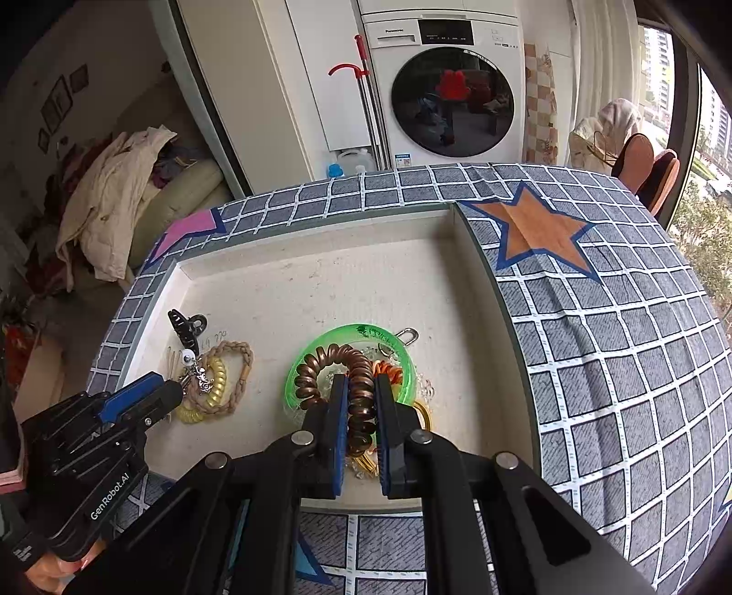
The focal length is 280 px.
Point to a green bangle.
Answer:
(362, 334)

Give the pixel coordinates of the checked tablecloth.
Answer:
(618, 343)

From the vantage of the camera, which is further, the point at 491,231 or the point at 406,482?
the point at 491,231

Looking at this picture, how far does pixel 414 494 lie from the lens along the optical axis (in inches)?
2.54

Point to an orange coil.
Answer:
(389, 371)

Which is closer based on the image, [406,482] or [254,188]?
[406,482]

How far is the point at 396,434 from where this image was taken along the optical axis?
7.9 centimetres

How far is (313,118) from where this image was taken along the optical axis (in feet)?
3.092

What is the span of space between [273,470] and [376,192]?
309mm

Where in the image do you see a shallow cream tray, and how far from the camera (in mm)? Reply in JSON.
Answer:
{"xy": [320, 256], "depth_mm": 250}

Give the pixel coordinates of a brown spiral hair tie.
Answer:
(339, 371)

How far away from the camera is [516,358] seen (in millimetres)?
128

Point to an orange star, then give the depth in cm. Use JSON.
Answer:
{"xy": [535, 234], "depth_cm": 22.2}

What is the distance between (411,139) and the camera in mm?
980

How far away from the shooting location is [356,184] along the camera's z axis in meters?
0.323

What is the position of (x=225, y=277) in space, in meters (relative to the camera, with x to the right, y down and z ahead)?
(-0.135, -0.036, 0.263)

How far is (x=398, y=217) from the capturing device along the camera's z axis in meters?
0.225

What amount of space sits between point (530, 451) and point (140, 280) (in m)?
0.472

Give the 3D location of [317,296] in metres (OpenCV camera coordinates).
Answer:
(-0.032, -0.013, 0.221)

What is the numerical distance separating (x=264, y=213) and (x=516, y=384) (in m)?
0.334

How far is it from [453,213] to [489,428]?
16.8 centimetres

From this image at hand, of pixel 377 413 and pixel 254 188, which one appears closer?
pixel 377 413

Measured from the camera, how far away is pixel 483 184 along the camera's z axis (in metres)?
0.280
